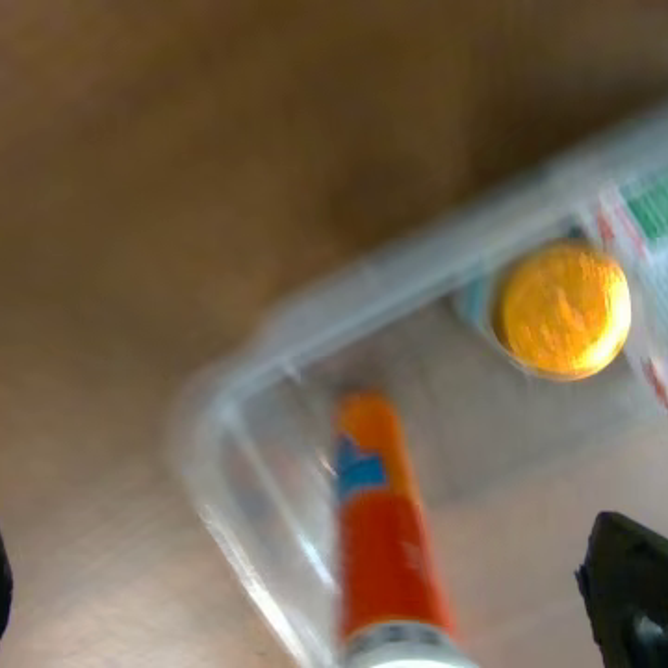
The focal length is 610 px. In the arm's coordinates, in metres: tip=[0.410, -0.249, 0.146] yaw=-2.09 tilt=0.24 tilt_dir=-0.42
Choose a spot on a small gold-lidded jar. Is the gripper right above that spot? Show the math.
Small gold-lidded jar: at (563, 305)
Spot straight below the gripper: (311, 338)
Gap right in the picture ~ 0.077 m
Gap up in the picture ~ 0.024 m
Picture right, in the arm's axes = (cos(yaw), sin(yaw)) = (cos(-2.09), sin(-2.09)) = (-0.496, -0.868)
Picture up, in the arm's axes = (-sin(yaw), cos(yaw)) = (0.868, -0.496)
Move = gap right * picture right + gap up * picture up = 0.077 * (-0.496, -0.868) + 0.024 * (0.868, -0.496) = (-0.017, -0.079) m
Goal = tip + move = (0.410, -0.249) + (-0.017, -0.079) = (0.393, -0.328) m
Length of the move = sqrt((-0.017)**2 + (-0.079)**2) = 0.081 m
Lined up (within 0.02 m)? 0.081 >= 0.02, so no
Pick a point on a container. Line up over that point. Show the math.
Container: at (542, 453)
Spot straight below the gripper: (311, 338)
Gap right in the picture ~ 0.098 m
Gap up in the picture ~ -0.049 m
Picture right, in the arm's axes = (cos(yaw), sin(yaw)) = (cos(-2.09), sin(-2.09)) = (-0.496, -0.868)
Picture up, in the arm's axes = (-sin(yaw), cos(yaw)) = (0.868, -0.496)
Move = gap right * picture right + gap up * picture up = 0.098 * (-0.496, -0.868) + (-0.049) * (0.868, -0.496) = (-0.091, -0.061) m
Goal = tip + move = (0.410, -0.249) + (-0.091, -0.061) = (0.319, -0.310) m
Length of the move = sqrt((-0.091)**2 + (-0.061)**2) = 0.110 m
Lined up already (within 0.02 m)? 0.110 >= 0.02, so no
